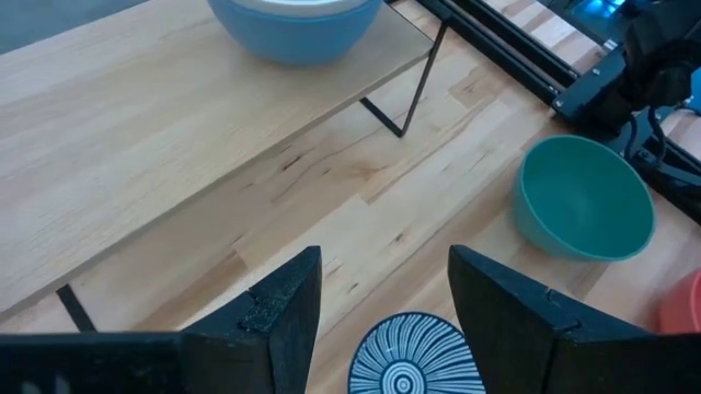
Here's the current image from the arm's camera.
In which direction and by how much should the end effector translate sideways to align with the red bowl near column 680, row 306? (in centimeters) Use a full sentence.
To be in line with the red bowl near column 680, row 306, the fingertips should slide 32.3 centimetres right.

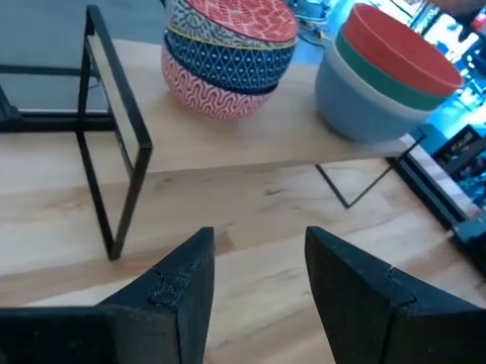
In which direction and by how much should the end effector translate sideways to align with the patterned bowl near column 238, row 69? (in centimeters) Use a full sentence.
To be in line with the patterned bowl near column 238, row 69, the fingertips should slide 0.5 centimetres left.

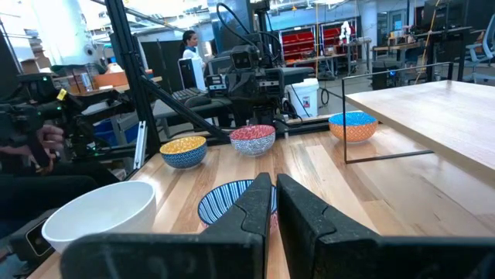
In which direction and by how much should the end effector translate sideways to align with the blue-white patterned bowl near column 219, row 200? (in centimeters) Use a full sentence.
To be in line with the blue-white patterned bowl near column 219, row 200, the fingertips should slide 6.0 centimetres left.

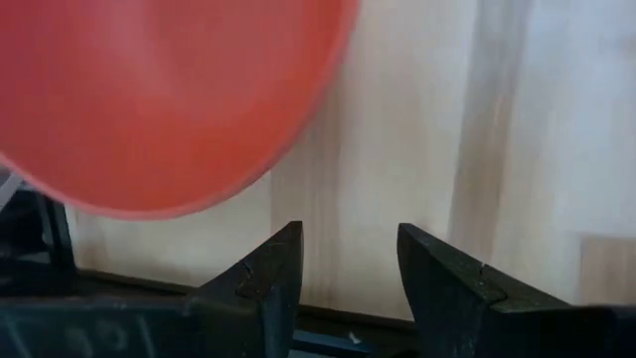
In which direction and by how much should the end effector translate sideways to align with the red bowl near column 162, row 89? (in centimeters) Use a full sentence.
To be in line with the red bowl near column 162, row 89, the fingertips should slide 8.6 centimetres left.

